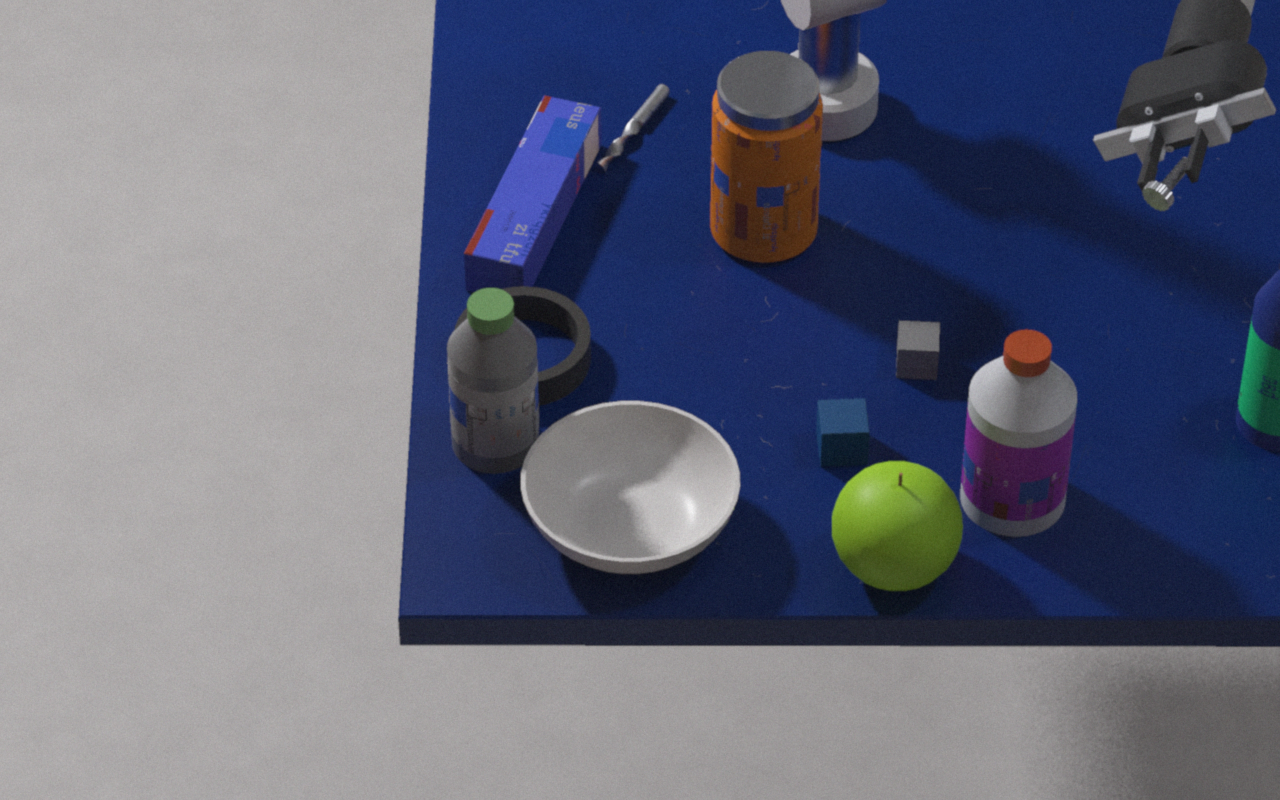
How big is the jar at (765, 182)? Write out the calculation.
Real size: about 15.0 cm
Endpoints: (764, 261), (768, 51)
Size in the image = sqrt((768 - 764)^2 + (261 - 51)^2) = 210 px
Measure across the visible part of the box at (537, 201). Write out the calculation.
Real size: about 5.2 cm
Endpoints: (500, 183), (566, 215)
Size in the image = sqrt((566 - 500)^2 + (215 - 183)^2) = 73 px
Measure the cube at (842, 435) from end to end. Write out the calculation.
Real size: about 4.4 cm
Endpoints: (841, 399), (844, 465)
Size in the image = sqrt((844 - 841)^2 + (465 - 399)^2) = 66 px
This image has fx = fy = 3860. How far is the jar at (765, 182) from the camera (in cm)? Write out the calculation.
Depth = focal length * real size / size in the image = 3860 * 15.0 / 210 = 275.7 cm
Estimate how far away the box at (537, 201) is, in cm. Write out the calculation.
Depth = focal length * real size / size in the image = 3860 * 5.2 / 73 = 275.0 cm
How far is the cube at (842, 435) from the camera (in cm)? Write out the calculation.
Depth = focal length * real size / size in the image = 3860 * 4.4 / 66 = 257.3 cm
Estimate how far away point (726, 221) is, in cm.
269.2
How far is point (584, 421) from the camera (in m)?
2.56
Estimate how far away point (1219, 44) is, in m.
2.39
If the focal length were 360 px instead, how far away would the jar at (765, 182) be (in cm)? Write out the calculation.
Depth = focal length * real size / size in the image = 360 * 15.0 / 210 = 25.7 cm
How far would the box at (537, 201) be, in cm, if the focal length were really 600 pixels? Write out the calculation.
Depth = focal length * real size / size in the image = 600 * 5.2 / 73 = 42.7 cm
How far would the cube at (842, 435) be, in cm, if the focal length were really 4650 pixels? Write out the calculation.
Depth = focal length * real size / size in the image = 4650 * 4.4 / 66 = 310.0 cm
